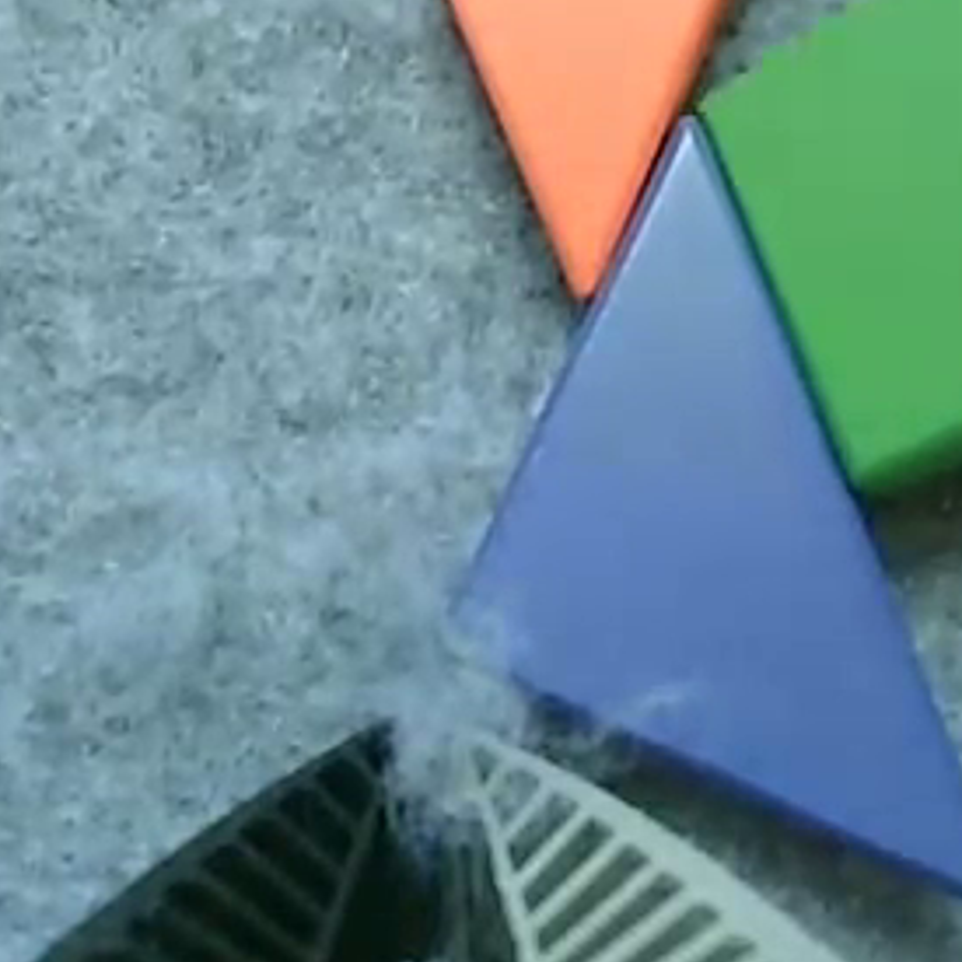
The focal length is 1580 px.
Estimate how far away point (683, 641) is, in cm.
12.0
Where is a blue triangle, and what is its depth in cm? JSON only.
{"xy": [725, 561], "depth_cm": 12.0}
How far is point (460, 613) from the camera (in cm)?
12.2
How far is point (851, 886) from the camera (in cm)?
12.9
